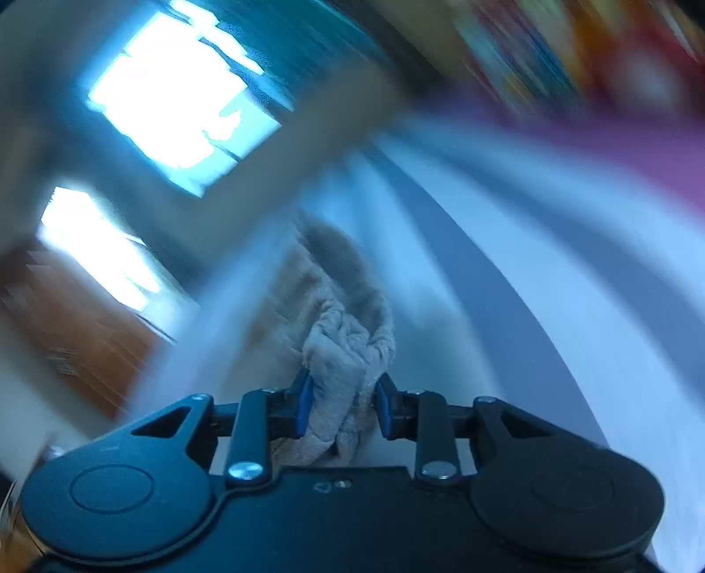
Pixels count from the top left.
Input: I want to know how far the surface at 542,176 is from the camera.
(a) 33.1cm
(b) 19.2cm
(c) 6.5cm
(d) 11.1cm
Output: (a) 33.1cm
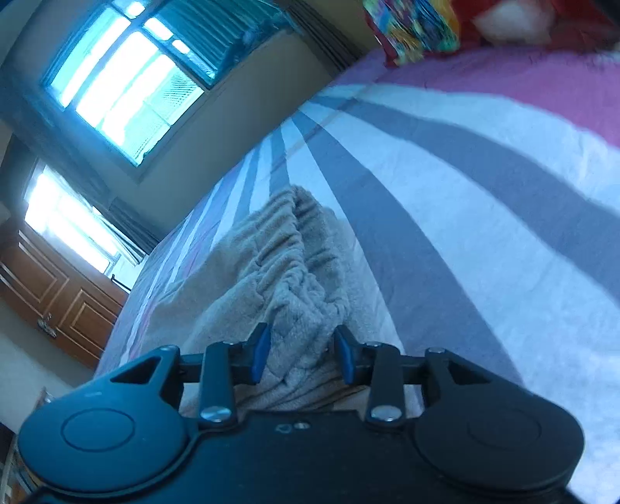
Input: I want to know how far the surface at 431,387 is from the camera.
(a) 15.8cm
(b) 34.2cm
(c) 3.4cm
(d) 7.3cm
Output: (d) 7.3cm
